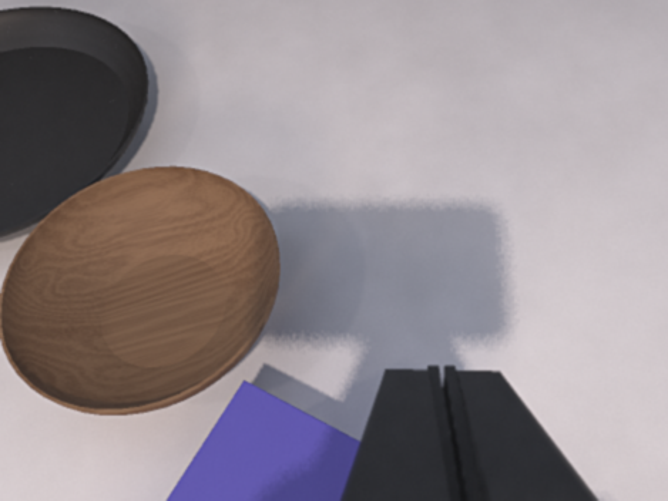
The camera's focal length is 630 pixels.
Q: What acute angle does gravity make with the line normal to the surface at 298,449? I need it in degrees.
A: 0
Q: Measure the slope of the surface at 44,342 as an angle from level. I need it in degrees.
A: 45
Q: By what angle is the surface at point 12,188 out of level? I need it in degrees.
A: 0
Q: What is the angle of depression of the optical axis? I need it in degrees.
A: 58
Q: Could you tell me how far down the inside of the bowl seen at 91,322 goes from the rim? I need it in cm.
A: 3
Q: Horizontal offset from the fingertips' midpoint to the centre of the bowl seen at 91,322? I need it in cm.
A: 14
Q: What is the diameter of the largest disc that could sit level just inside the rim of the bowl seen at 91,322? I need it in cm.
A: 11
